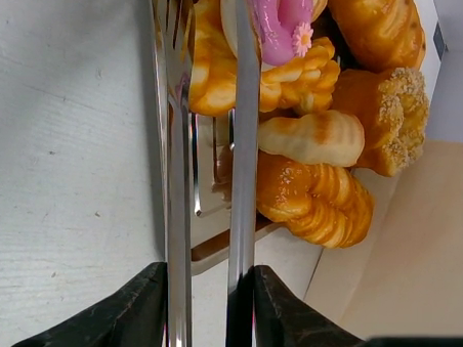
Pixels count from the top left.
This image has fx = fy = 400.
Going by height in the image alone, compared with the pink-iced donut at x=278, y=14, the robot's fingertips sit lower.
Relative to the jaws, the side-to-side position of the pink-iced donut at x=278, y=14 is 3.7 centimetres to the right.
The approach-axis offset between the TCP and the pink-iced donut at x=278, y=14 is 16.9 centimetres.
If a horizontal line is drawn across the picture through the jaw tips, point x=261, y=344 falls below it.
